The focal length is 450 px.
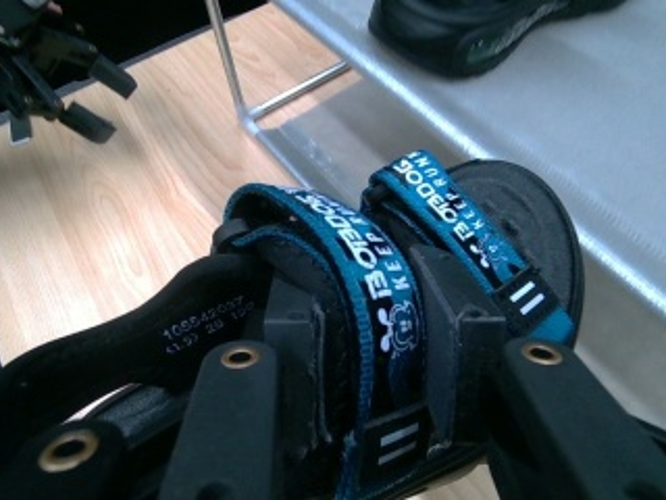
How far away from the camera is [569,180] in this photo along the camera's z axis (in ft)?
0.635

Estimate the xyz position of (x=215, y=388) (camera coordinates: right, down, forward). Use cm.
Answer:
(-1.6, 1.9, 6.1)

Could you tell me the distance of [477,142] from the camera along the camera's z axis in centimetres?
20.4

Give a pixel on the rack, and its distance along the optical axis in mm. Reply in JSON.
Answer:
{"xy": [227, 57], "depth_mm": 405}

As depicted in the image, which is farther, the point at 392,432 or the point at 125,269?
the point at 125,269

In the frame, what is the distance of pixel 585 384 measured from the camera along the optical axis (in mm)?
63

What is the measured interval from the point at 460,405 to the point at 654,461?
0.095 feet

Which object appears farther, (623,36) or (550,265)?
(623,36)

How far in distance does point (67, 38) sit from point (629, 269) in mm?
456

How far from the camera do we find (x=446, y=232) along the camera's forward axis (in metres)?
0.107

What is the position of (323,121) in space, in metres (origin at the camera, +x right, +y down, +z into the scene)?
(-0.010, -0.134, 0.474)

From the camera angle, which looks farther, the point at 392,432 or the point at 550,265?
the point at 550,265

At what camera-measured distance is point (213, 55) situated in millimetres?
540

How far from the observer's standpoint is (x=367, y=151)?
451mm

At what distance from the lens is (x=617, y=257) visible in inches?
6.73

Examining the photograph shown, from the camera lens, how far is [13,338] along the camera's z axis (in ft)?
1.222

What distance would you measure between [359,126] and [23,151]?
0.360 meters

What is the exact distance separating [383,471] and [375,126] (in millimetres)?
421
